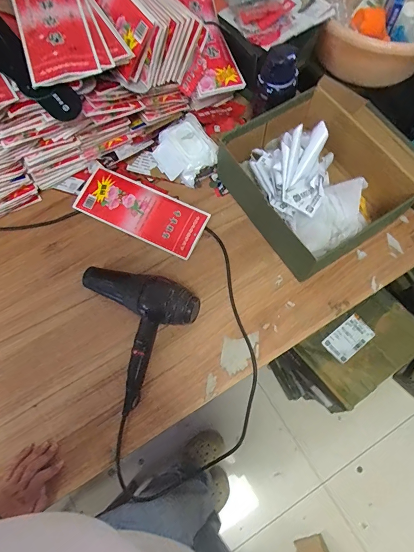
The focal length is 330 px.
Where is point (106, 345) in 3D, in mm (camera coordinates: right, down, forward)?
(-203, 140, 669)

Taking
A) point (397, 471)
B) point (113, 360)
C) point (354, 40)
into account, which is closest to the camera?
point (113, 360)

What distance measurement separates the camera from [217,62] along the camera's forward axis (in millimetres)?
738

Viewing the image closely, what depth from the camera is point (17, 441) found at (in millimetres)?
614

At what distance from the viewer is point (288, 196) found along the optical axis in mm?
590

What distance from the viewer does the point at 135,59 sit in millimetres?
643

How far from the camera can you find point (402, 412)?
1252 mm

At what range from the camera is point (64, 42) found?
61.6 centimetres

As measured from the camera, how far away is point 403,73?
3.000 feet

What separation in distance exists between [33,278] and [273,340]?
52.4 cm

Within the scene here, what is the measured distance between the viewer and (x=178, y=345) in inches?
26.12

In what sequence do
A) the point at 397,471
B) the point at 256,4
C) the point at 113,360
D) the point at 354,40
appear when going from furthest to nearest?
the point at 397,471, the point at 354,40, the point at 256,4, the point at 113,360

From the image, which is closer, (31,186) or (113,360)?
(113,360)

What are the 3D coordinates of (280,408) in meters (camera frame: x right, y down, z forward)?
(0.280, 0.504, 1.263)

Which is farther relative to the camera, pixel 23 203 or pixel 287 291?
pixel 23 203

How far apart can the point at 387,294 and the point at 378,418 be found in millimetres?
599

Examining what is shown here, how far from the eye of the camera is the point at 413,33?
2.976 ft

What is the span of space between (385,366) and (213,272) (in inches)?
20.29

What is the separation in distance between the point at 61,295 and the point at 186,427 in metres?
0.792

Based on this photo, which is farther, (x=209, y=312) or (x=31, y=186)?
(x=31, y=186)

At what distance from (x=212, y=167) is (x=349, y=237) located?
13.61 inches

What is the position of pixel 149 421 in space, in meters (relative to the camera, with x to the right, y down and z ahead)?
(-0.106, 0.268, 0.615)

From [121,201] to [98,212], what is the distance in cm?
6.1
